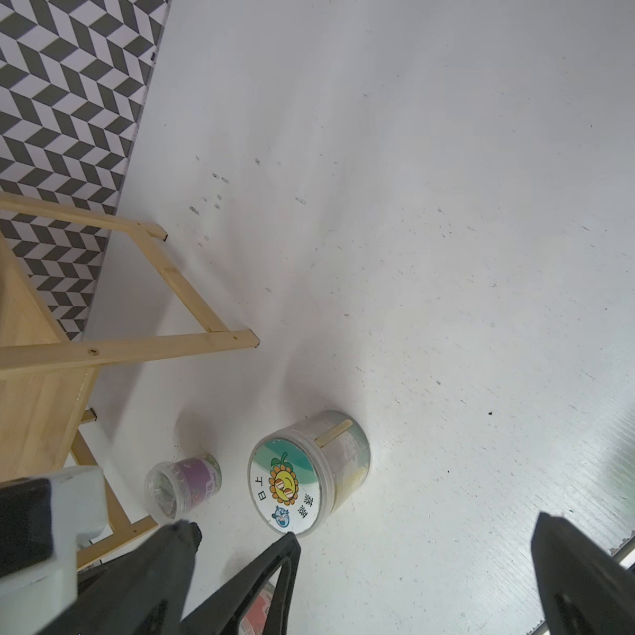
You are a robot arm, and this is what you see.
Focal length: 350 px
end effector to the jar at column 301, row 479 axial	13.7 centimeters
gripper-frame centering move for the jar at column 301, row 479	Left: 2.8 centimeters, down: 13.3 centimeters
